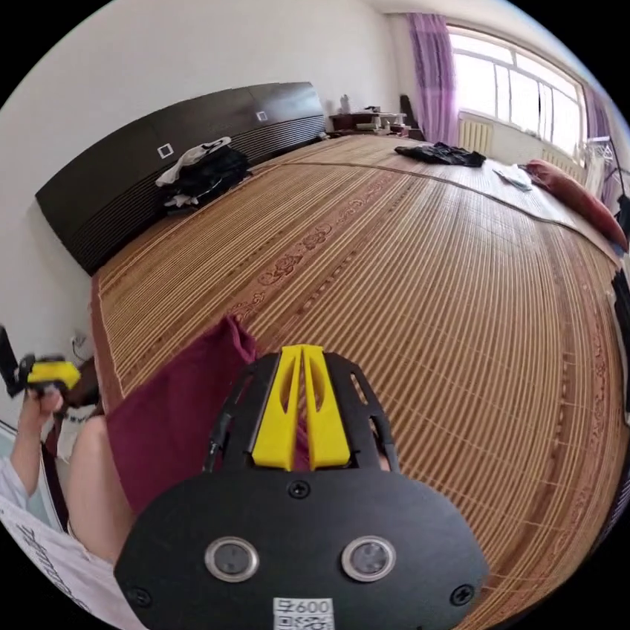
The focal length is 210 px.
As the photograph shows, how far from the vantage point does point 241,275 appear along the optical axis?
425mm

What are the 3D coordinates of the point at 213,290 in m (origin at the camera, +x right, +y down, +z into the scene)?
(-0.215, -0.054, 0.411)

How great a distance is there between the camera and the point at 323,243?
444 mm

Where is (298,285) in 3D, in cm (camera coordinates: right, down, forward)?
(-3.0, -5.3, 37.7)

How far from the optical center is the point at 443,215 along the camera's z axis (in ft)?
1.523

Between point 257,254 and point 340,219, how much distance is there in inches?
8.85

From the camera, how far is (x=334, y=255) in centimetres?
41.4

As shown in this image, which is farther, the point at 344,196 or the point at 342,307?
the point at 344,196

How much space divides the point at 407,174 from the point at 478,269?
0.552 metres

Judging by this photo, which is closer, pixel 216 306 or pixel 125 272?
pixel 216 306

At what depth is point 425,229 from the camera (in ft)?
1.425

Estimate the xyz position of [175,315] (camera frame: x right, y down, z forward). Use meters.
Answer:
(-0.298, -0.001, 0.386)

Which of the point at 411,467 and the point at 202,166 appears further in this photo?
the point at 202,166

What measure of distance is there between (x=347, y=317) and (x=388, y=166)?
801mm

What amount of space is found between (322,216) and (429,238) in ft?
0.891

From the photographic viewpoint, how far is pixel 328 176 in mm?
711

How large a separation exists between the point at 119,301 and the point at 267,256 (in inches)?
19.78

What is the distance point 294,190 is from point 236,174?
0.383 meters

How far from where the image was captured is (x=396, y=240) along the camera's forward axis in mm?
421

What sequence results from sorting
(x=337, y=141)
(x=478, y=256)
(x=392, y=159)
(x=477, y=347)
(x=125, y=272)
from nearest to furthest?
(x=477, y=347), (x=478, y=256), (x=125, y=272), (x=392, y=159), (x=337, y=141)

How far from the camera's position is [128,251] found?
2.336 feet

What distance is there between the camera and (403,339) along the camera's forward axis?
284 millimetres

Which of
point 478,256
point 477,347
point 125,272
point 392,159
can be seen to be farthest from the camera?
point 392,159
